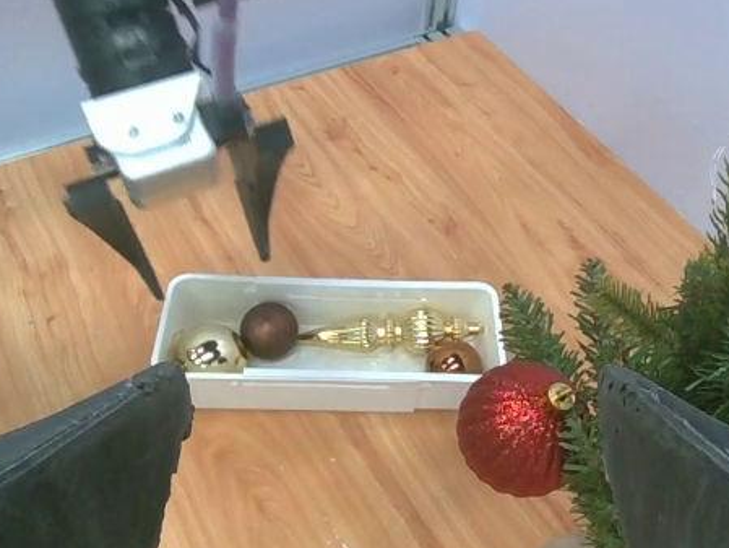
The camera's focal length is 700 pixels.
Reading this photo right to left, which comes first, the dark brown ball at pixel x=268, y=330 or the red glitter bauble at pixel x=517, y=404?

The red glitter bauble.

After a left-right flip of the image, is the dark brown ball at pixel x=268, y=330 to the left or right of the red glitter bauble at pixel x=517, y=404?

Right.

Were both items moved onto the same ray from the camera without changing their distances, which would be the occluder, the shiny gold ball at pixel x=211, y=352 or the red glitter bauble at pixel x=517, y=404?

The red glitter bauble.

